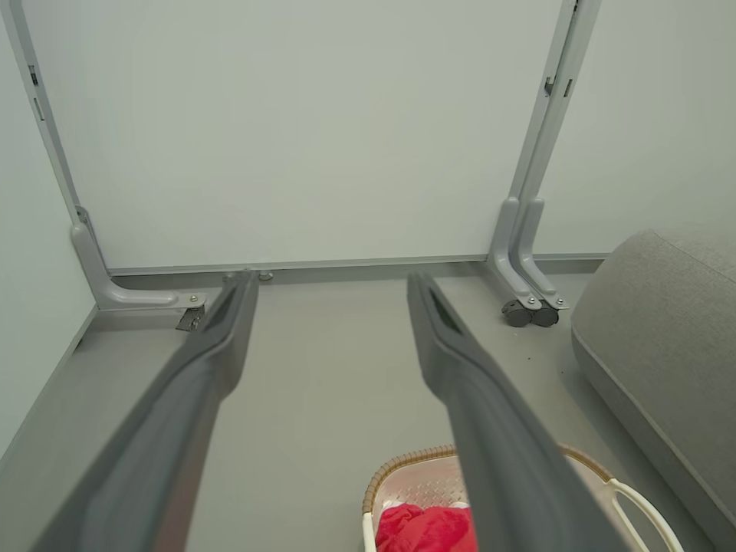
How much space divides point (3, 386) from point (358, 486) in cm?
51.0

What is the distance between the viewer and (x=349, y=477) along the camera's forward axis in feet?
1.89

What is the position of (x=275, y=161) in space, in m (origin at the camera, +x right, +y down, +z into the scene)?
(-0.186, -0.234, 0.743)

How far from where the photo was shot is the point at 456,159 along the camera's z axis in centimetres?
83.8

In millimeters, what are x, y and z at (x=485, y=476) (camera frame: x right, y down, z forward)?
(20, 34, 68)

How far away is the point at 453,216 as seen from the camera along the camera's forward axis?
3.011ft

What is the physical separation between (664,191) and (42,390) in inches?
54.47

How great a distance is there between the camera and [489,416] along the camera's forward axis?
0.242 feet

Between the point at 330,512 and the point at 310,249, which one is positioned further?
the point at 310,249

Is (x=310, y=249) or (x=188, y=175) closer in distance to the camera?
(x=188, y=175)

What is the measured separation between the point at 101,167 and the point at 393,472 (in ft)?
2.40

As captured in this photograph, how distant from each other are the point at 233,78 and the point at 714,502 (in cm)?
93.1

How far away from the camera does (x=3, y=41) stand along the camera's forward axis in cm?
42.3

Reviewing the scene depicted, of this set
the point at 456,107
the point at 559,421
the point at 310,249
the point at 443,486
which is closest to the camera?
the point at 443,486

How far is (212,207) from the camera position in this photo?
765 millimetres

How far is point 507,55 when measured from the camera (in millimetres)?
740

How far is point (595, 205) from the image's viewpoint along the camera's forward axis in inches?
38.81

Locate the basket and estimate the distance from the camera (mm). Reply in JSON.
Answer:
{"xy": [420, 483], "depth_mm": 474}
